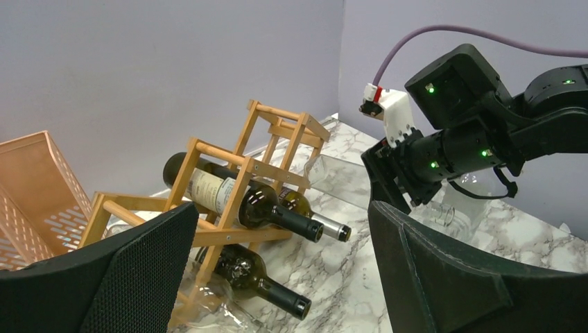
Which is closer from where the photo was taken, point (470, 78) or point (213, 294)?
point (470, 78)

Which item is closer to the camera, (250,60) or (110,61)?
(110,61)

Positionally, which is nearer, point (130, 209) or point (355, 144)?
point (130, 209)

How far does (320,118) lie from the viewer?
1.01 metres

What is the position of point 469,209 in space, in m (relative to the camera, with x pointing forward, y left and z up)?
(0.515, -0.297, -0.067)

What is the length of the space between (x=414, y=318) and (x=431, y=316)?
1.2 cm

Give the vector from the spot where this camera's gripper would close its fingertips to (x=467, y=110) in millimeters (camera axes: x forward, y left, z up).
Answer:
(146, -176, 78)

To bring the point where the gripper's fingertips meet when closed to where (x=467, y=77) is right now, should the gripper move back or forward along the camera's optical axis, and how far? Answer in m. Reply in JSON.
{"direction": "forward", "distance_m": 0.131}

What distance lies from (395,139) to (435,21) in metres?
0.46

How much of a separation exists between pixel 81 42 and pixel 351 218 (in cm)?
59.4

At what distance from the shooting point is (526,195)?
2.219 ft

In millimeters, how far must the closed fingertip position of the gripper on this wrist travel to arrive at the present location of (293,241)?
467

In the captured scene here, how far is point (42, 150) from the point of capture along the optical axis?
42.1cm

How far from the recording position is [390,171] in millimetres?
385

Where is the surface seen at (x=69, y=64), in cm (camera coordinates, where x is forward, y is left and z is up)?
(50.6, 38.7, 18.1)

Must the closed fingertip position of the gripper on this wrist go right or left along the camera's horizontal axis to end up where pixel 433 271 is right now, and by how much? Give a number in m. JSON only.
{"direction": "right", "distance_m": 0.045}

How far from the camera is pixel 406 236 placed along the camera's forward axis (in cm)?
10.2

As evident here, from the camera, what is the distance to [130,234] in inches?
3.93

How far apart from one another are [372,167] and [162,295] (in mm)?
313

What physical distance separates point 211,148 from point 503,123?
0.36 metres

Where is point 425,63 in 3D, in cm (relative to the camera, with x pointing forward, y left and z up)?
(73.4, -31.7, 26.2)

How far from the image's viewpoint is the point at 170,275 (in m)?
0.12

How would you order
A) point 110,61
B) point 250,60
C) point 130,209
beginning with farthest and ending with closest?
point 250,60
point 110,61
point 130,209

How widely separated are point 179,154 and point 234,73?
0.29 m

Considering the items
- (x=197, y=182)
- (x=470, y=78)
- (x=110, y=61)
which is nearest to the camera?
(x=470, y=78)

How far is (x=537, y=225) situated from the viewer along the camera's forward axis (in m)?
0.61

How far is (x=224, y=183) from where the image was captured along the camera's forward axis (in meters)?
0.46
